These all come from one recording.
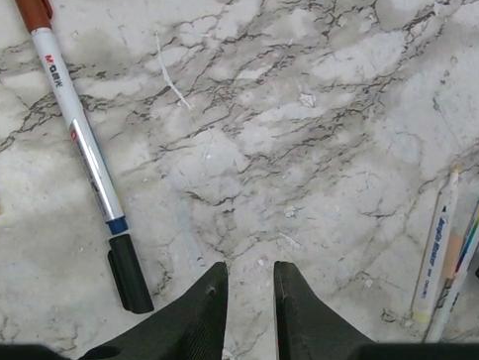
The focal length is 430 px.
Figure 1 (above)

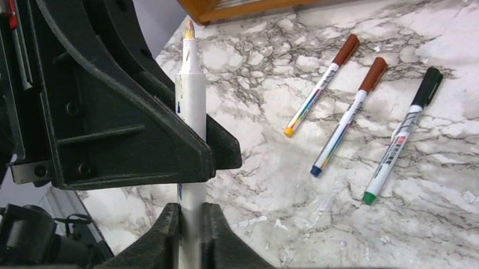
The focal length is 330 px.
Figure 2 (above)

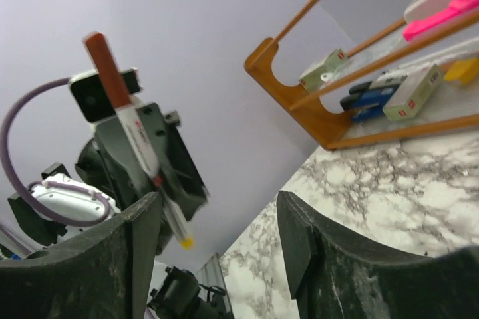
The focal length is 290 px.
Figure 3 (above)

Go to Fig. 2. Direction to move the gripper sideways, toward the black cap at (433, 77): right.
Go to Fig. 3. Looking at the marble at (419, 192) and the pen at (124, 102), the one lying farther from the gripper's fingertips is the marble.
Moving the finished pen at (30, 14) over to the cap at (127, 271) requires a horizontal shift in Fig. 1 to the right.
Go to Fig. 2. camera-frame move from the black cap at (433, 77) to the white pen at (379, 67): 2.9cm to the left, 2.2cm up and 4.1cm forward
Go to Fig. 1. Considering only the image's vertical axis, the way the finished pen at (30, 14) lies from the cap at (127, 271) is up.
